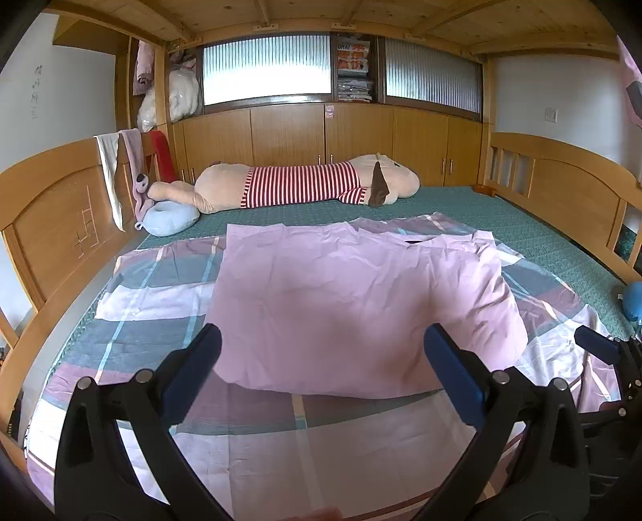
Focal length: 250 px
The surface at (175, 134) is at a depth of 102.2 centimeters.
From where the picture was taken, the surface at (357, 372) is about 28.2 centimeters away.
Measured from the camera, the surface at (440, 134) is 119.9 centimeters away.
